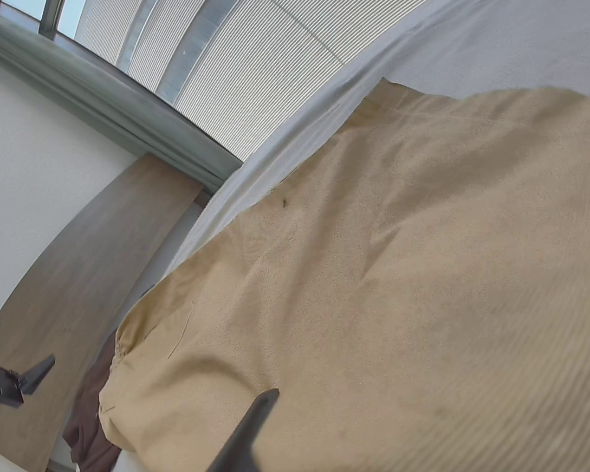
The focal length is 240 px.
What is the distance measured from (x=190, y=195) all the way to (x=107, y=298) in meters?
0.692

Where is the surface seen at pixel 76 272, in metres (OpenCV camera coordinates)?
(-0.834, 0.114, 0.706)

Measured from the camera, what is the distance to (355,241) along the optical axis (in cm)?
14.9

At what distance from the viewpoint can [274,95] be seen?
3.491 feet

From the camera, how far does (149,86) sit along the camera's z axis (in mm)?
1069

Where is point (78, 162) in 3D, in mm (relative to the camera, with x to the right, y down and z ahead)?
(-1097, -415, 950)

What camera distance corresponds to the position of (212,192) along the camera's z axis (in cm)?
134.6

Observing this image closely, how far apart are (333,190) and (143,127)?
1.319 m

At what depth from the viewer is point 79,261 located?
0.734 m

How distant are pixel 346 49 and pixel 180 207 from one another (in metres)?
1.069

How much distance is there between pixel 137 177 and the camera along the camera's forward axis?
3.586 feet

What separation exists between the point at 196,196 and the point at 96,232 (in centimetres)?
56.4

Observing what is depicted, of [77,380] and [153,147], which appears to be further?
[153,147]

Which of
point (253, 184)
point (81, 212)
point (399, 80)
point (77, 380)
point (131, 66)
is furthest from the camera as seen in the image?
point (131, 66)

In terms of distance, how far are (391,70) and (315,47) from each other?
88.7 centimetres

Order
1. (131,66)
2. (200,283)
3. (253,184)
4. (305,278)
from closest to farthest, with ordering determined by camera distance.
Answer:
(305,278)
(200,283)
(253,184)
(131,66)

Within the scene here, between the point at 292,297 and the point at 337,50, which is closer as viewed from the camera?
the point at 292,297

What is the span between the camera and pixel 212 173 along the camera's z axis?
126.8 cm

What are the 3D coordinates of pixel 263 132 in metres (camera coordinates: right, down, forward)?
(-0.155, -0.526, 1.186)

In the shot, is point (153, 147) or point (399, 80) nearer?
point (399, 80)

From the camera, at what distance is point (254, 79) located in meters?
1.024

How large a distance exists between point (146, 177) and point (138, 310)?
1040 mm

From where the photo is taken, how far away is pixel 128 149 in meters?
1.179
